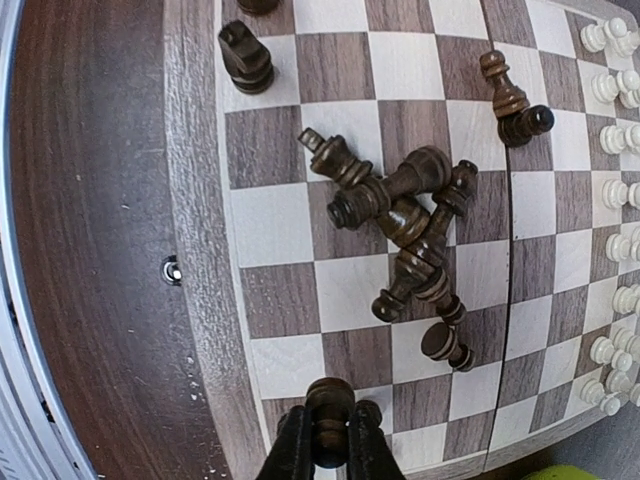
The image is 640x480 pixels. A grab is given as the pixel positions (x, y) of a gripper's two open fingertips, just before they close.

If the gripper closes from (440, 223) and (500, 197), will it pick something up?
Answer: No

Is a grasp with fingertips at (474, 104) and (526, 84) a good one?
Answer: Yes

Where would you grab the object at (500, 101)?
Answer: [[474, 111], [531, 89]]

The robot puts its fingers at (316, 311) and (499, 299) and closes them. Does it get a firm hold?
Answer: Yes

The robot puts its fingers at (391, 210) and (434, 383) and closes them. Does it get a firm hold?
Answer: No

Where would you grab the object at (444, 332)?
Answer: [[362, 331], [468, 140]]

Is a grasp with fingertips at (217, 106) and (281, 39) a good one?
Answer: Yes

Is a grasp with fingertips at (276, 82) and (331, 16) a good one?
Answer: No

